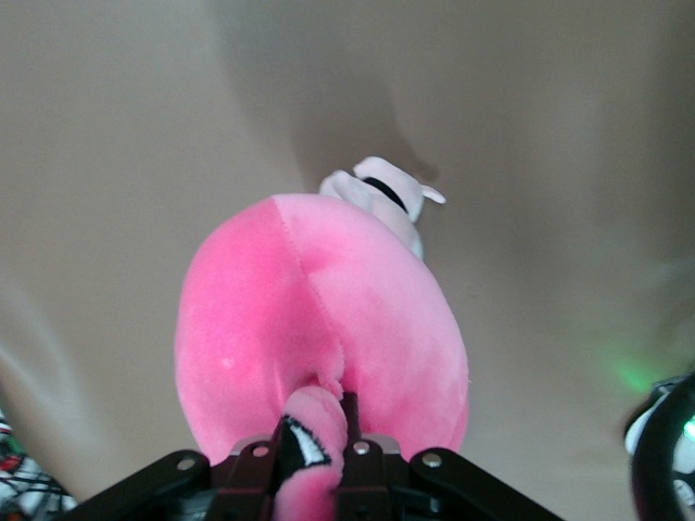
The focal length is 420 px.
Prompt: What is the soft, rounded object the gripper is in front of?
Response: It looks like a stuffed plush toy.

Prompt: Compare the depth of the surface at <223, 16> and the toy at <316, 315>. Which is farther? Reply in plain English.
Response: Out of the surface at <223, 16> and the toy at <316, 315>, the one further from the camera is the surface at <223, 16>.

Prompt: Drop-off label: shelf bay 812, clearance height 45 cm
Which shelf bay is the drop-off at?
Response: Shelf bay 812

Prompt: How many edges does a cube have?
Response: 12 edges

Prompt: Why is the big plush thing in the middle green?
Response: It isn't green; the big plush thing in the middle is pink.

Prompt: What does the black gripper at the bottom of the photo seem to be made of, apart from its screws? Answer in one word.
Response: Plastic

